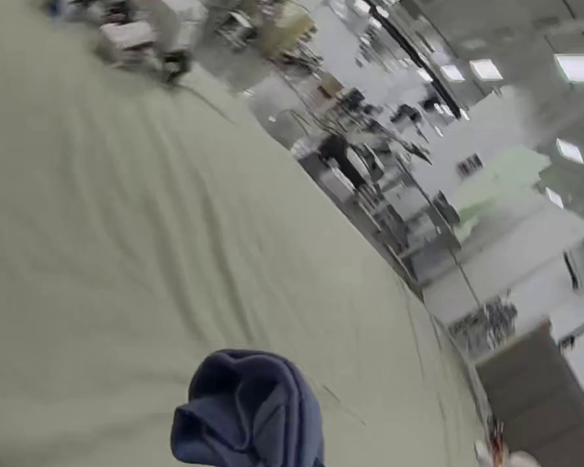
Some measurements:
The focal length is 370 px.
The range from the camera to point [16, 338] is 20.4 cm.
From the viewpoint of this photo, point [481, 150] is 546.1 cm away.
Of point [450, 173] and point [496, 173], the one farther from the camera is point [450, 173].
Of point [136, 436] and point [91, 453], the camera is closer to point [91, 453].
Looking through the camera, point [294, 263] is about 65.2 cm away.
